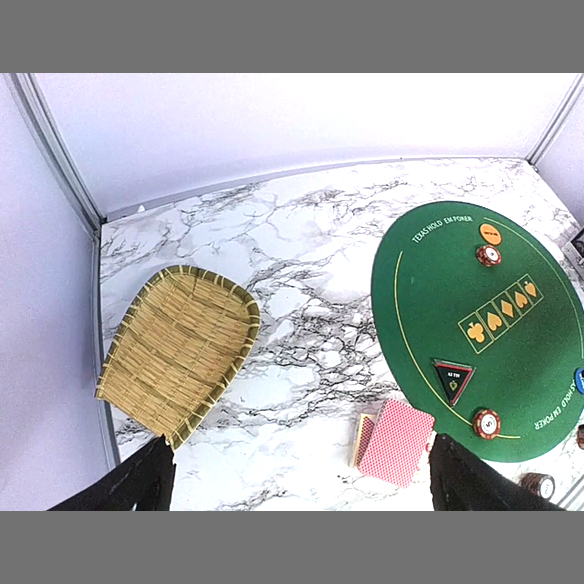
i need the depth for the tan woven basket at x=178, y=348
36.6 centimeters
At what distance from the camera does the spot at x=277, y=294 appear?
41.9 centimeters
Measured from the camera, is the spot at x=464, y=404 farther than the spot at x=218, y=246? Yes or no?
no
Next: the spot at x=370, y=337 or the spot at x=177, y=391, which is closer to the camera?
the spot at x=177, y=391
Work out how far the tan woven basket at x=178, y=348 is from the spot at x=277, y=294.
15.1 centimeters
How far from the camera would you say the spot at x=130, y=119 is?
34.8 centimeters
